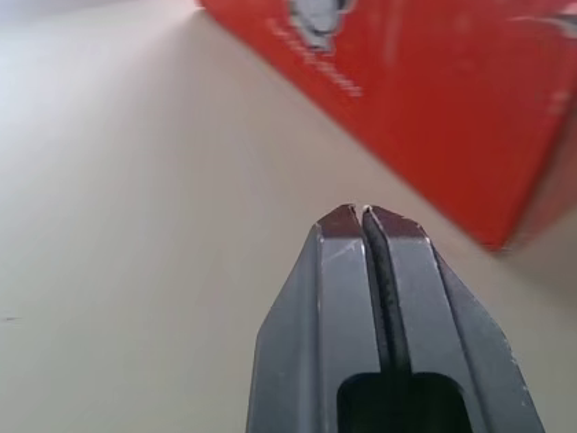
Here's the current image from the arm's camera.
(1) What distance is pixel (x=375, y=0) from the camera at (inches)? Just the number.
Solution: 6.0
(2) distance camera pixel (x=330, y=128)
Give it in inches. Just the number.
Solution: 8.0
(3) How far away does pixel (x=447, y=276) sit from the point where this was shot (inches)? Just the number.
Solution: 2.9
